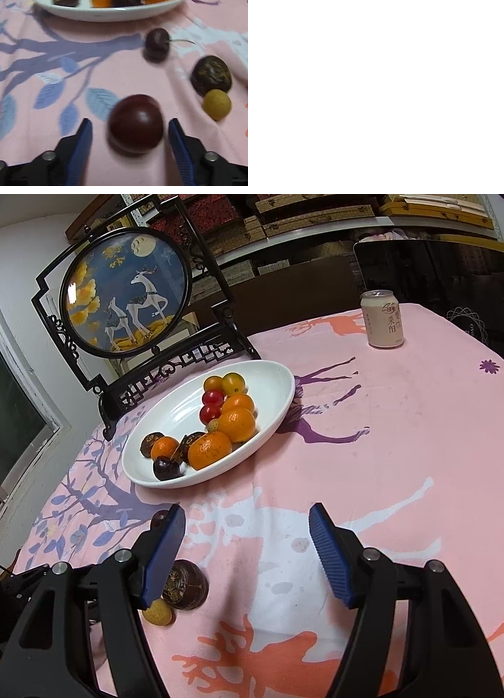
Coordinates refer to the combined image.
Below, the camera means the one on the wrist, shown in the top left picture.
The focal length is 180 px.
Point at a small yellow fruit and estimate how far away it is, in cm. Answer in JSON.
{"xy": [216, 104], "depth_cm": 13.4}
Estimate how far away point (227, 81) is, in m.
0.144
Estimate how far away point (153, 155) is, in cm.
12.0
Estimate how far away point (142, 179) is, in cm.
10.8
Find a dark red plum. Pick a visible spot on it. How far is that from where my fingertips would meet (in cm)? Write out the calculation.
Where the fingertips would meet: at (129, 122), depth ~ 13.1 cm
Dark red plum: at (136, 123), depth ~ 10.6 cm
Ahead = object depth - fingertip depth = 10.6 - 13.1 = -2.5 cm
Right of the fingertips ~ 0.4 cm
Down from the fingertips ~ -0.6 cm
Total distance = sqrt(ahead**2 + right**2 + down**2) = sqrt((-2.5)**2 + 0.4**2 + (-0.6)**2) = 2.6 cm
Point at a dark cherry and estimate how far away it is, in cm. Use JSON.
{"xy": [157, 42], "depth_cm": 16.6}
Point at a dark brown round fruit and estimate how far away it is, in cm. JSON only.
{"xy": [211, 74], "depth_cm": 14.8}
